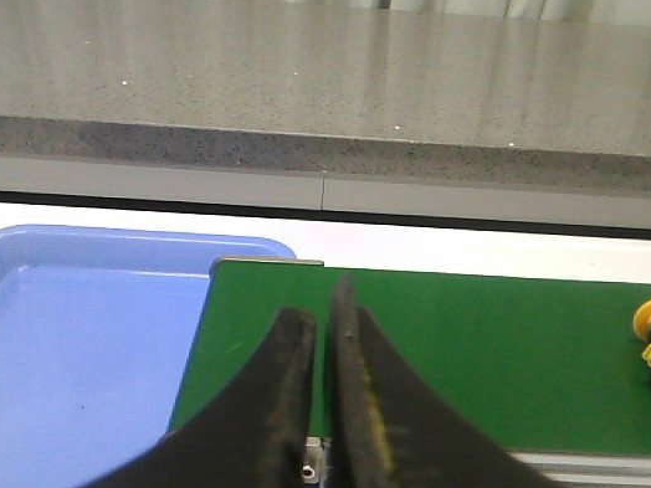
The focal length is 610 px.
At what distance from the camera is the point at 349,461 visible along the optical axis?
0.252ft

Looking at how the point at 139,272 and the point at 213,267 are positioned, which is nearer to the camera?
the point at 213,267

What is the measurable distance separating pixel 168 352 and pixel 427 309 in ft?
0.625

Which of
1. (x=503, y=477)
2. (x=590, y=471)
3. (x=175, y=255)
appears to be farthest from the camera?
(x=175, y=255)

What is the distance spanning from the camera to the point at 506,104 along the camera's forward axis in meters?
0.666

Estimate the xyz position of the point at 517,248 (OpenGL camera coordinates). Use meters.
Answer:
(0.186, -0.005, -0.594)

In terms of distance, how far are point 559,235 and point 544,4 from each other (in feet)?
1.998

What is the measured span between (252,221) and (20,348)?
24.3 centimetres

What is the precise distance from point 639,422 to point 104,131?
0.489 m

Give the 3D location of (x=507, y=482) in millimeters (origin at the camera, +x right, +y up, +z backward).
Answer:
(19, -24, -64)

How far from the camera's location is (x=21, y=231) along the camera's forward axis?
1.691ft

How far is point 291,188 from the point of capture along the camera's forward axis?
605 mm

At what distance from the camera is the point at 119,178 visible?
0.603 m

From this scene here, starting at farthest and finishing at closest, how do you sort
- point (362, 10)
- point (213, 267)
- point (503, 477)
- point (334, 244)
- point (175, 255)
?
point (362, 10) → point (334, 244) → point (175, 255) → point (213, 267) → point (503, 477)

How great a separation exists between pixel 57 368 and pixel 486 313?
0.964ft

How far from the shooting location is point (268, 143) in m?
0.576

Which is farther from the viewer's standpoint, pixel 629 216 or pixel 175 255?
pixel 629 216

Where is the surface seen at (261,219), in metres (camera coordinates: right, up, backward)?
(-0.065, 0.025, -0.620)

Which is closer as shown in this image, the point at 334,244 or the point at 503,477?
the point at 503,477

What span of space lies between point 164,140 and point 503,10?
0.737 meters

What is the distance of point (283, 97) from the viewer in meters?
0.650

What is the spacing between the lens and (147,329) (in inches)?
18.44

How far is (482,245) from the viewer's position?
59.9cm
